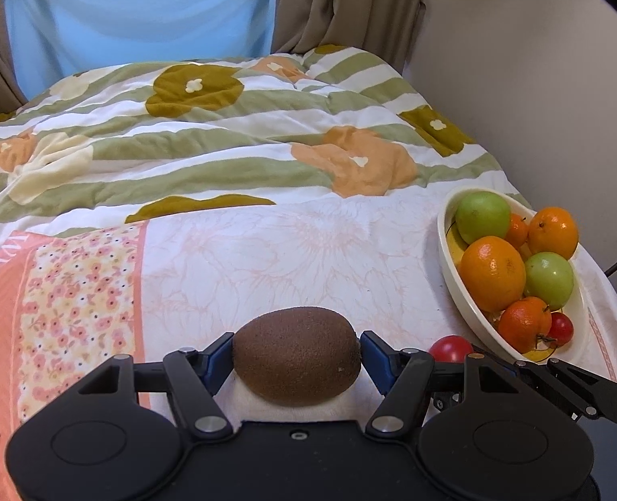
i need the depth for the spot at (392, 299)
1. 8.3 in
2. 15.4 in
1

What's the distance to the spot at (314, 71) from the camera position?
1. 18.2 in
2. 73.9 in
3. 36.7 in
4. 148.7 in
3

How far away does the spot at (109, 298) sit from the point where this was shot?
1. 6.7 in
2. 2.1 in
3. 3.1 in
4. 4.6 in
1

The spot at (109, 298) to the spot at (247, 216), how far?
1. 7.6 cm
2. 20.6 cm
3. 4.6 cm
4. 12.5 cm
4

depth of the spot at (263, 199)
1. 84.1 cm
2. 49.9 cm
2

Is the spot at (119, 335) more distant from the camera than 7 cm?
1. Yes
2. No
1

